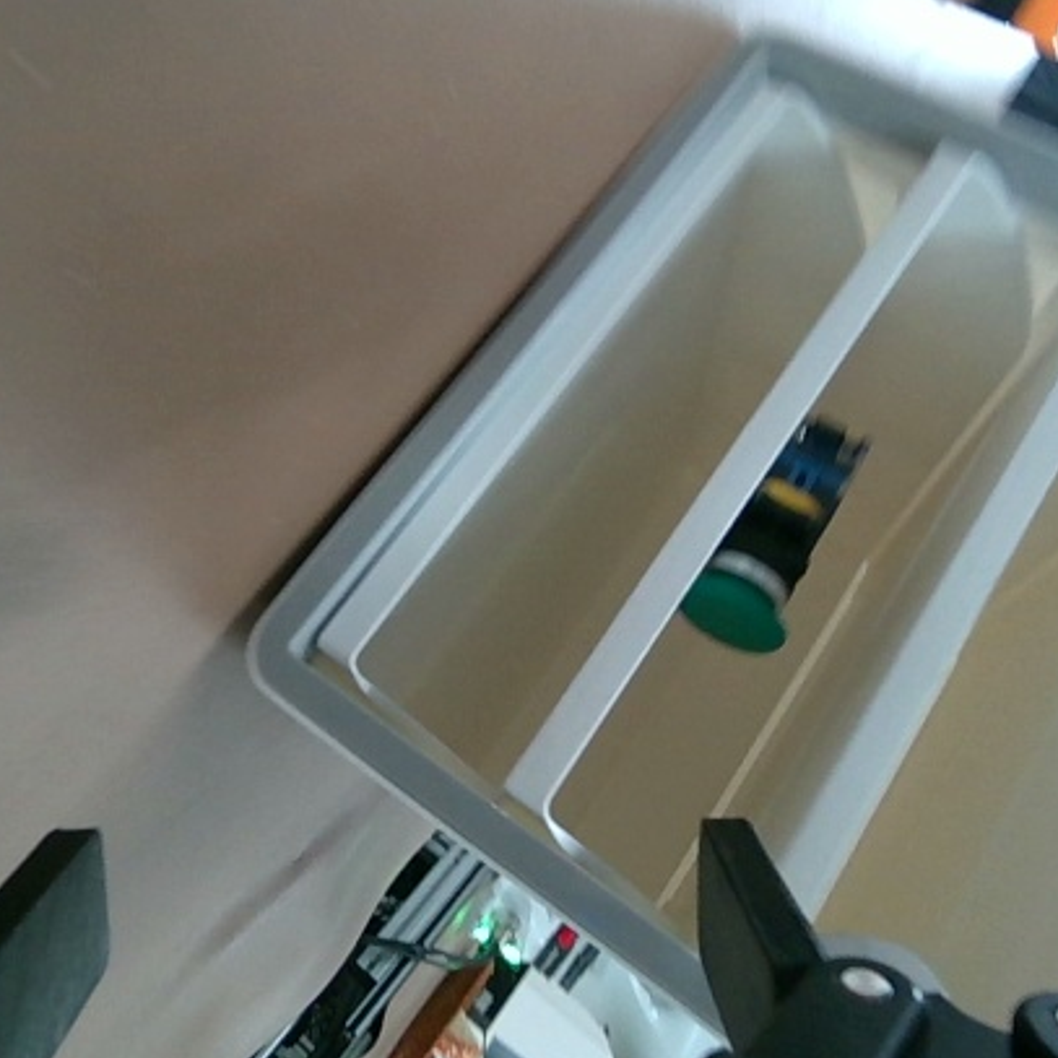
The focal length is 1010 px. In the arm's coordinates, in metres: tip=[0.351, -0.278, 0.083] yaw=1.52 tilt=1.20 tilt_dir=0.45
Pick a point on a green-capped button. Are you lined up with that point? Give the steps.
Green-capped button: pixel (752, 570)
Where the gripper would land if it went straight down: (58, 551)
Offset right in the picture ≈ 0.141 m
Offset up in the picture ≈ -0.121 m
Picture right, in the arm's axes = (cos(yaw), sin(yaw)) = (cos(1.52), sin(1.52)) = (0.051, 0.999)
Picture up, in the arm's axes = (-sin(yaw), cos(yaw)) = (-0.999, 0.051)
Move = offset right * picture right + offset up * picture up = 0.141 * (0.051, 0.999) + (-0.121) * (-0.999, 0.051) = (0.128, 0.135) m
New position = tip + move = (0.351, -0.278) + (0.128, 0.135) = (0.479, -0.143) m
Length of the move = sqrt(0.128^2 + 0.135^2) = 0.186 m
Lined up (within 0.02 m)? 0.186 >= 0.02, so no
